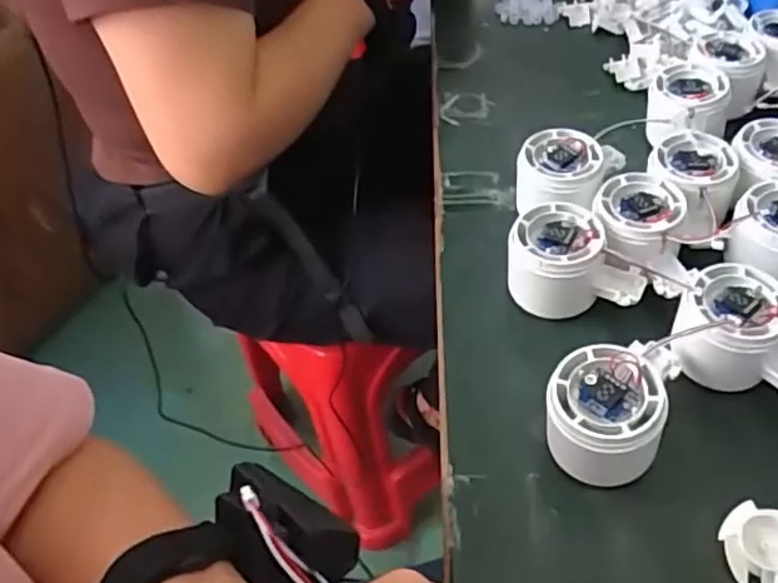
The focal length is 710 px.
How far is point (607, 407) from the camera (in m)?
0.337
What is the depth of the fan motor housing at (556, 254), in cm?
44.1
